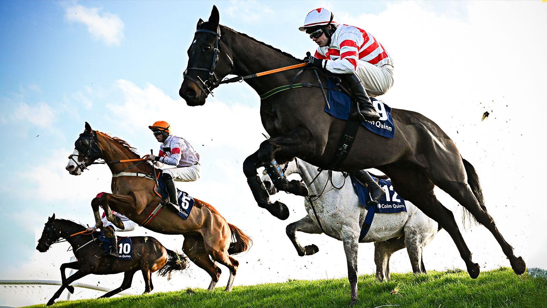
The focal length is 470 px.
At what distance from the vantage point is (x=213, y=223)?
9477 mm

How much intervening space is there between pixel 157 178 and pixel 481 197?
5.53m

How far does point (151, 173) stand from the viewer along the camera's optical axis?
28.8 ft

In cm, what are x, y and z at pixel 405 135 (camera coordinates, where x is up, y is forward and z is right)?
(22, 555, 155)

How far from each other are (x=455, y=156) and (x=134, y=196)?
5.40 meters

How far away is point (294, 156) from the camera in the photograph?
4.68m

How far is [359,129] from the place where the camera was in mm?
5059

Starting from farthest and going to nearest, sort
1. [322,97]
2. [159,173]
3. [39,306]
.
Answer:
1. [39,306]
2. [159,173]
3. [322,97]

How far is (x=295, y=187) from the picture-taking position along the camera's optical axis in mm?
4750

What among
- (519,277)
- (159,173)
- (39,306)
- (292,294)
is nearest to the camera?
(519,277)

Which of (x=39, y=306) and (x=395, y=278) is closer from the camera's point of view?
(x=395, y=278)

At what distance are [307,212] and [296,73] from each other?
10.6 ft

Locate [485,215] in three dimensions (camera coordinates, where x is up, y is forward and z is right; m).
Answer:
(-0.76, 5.83, 2.62)

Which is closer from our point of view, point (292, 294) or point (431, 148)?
point (431, 148)

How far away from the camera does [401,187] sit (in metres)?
6.04

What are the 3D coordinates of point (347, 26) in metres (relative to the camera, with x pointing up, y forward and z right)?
(1.43, 5.31, 0.83)

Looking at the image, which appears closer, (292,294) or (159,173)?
(292,294)

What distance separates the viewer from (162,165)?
894 centimetres

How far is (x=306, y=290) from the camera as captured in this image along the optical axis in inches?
277

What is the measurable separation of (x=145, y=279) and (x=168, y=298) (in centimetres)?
259

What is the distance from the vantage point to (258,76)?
16.6 ft

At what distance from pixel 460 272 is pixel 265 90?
190 inches

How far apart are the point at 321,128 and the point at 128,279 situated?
7892 millimetres
